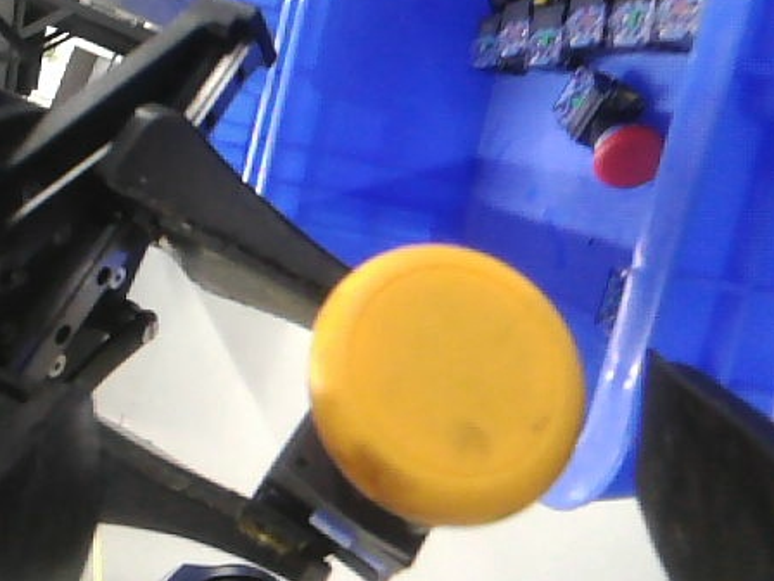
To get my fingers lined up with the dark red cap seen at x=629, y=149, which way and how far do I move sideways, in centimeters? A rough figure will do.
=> right by 14
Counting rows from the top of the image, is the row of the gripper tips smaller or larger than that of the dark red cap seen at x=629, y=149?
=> larger
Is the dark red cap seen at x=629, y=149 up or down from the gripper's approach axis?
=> down
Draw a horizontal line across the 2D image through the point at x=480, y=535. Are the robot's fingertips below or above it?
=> above
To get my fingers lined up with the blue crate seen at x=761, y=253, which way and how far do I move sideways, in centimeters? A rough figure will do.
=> right by 9
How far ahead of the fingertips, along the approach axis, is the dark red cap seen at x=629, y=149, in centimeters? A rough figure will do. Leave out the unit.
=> 31
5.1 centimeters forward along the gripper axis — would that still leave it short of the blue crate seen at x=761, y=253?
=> yes
